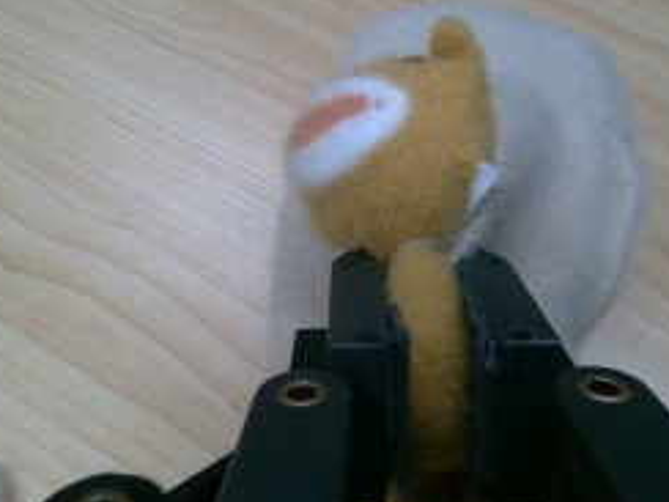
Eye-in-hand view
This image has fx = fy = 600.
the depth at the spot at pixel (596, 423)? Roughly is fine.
0.06 m
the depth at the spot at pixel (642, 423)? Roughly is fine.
0.06 m
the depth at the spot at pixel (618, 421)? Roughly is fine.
0.06 m
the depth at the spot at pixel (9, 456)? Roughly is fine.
0.17 m
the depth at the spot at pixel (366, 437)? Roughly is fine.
0.08 m
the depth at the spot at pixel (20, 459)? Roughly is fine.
0.17 m
